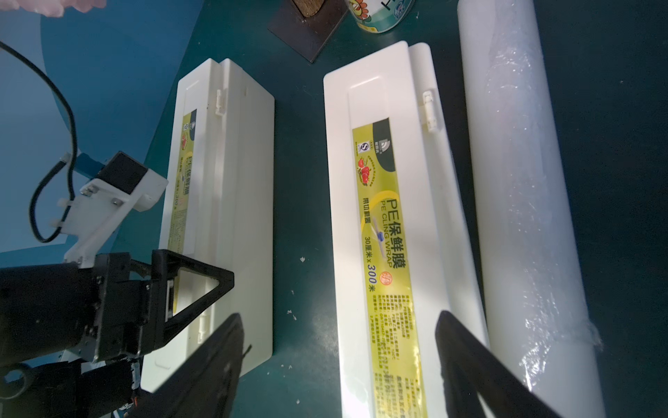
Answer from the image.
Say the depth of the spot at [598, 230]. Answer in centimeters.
17.5
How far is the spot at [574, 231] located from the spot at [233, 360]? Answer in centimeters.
24.4
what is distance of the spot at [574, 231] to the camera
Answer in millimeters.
180
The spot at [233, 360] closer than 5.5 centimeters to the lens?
Nope
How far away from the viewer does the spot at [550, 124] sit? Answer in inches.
6.5
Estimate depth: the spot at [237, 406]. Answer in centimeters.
29.5
